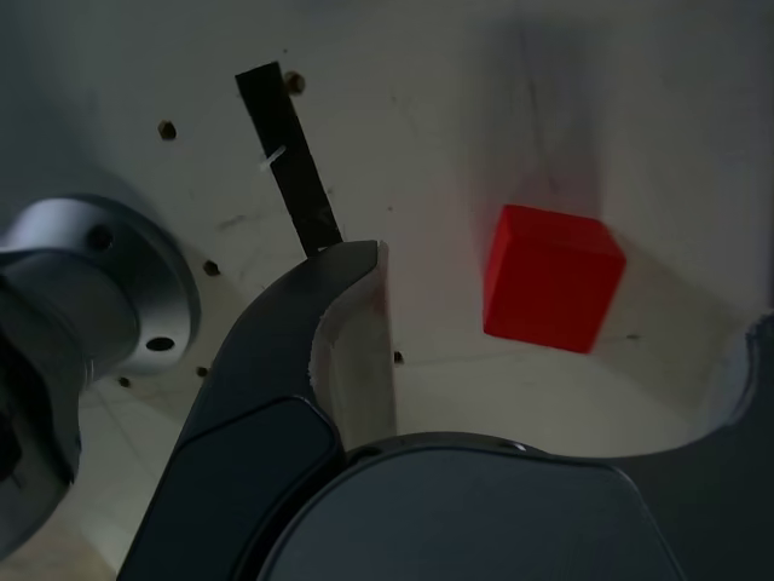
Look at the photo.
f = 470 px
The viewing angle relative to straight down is 30 deg.
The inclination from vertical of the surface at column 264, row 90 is 90 deg.
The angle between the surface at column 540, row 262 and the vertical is 87 deg.
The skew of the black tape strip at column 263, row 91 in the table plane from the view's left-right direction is 72 deg.
